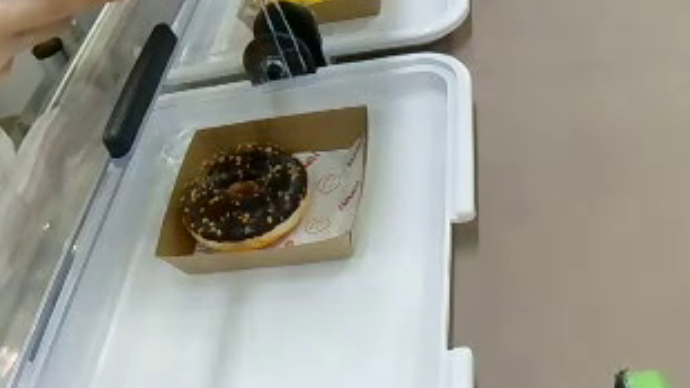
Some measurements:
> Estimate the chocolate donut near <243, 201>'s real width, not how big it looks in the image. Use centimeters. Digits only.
9.1
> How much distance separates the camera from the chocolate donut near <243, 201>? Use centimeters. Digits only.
55.8
